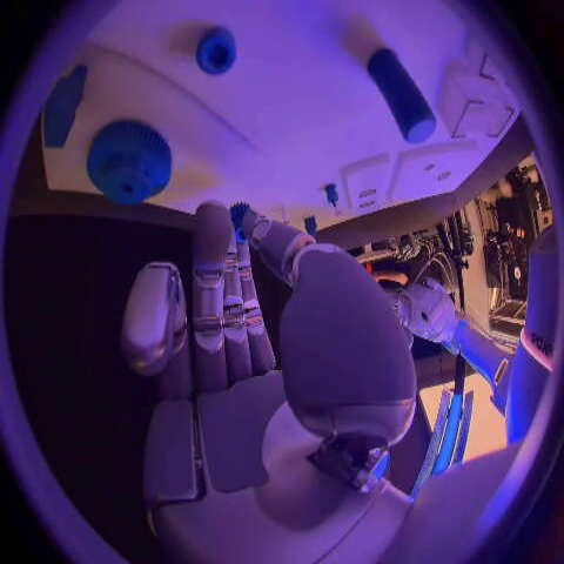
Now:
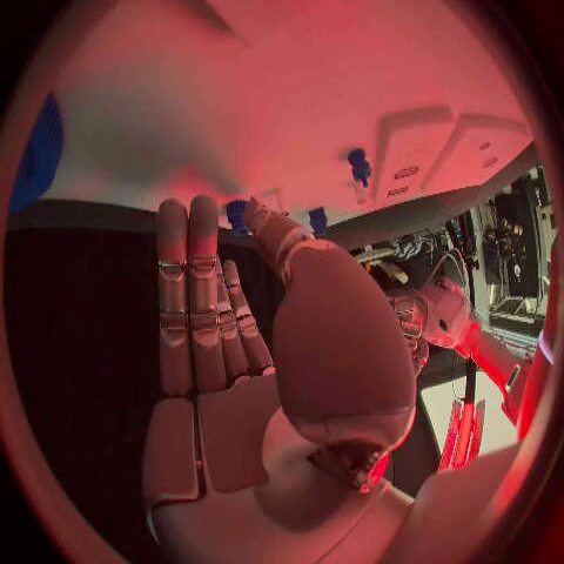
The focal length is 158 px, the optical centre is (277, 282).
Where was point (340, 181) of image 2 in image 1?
[322, 201]
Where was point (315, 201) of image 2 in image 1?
[305, 211]
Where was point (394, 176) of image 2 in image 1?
[359, 196]
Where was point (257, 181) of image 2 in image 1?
[269, 203]
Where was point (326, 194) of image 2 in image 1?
[313, 208]
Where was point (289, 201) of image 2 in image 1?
[289, 213]
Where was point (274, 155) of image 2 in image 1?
[279, 191]
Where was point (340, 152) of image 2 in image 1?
[317, 185]
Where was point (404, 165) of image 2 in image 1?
[364, 189]
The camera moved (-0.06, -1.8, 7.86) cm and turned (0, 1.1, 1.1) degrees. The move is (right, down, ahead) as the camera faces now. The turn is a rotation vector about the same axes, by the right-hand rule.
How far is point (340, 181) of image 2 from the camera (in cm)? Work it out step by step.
Same point in image 1: (322, 201)
Lens distortion: too large to triangulate
Estimated depth ≈ 12.6 cm
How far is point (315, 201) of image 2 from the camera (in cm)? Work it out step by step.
Same point in image 1: (305, 211)
Lens distortion: too large to triangulate
Estimated depth ≈ 15.8 cm
